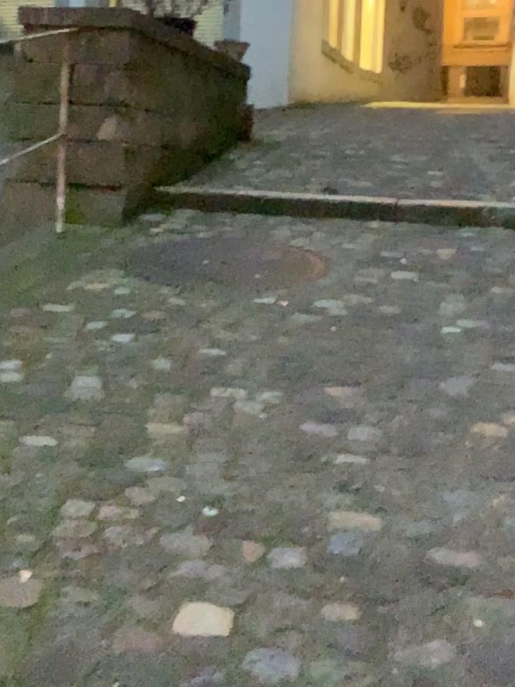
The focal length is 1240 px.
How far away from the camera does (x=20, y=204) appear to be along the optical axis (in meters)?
4.91

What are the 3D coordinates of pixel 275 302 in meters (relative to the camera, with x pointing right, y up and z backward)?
(0.06, 0.13, -3.96)

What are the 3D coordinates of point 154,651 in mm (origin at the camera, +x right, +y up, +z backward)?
(-173, -510, -2163)

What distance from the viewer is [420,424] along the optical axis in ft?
10.1

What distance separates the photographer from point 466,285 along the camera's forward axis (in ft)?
13.8

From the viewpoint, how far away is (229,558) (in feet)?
8.01

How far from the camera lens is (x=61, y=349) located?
349 cm

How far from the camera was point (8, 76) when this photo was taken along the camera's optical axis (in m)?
4.86

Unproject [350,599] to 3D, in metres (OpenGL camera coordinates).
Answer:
(0.17, -0.46, -2.32)

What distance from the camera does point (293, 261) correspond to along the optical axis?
440cm

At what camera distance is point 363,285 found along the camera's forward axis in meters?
4.18

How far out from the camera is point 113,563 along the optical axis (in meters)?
2.41
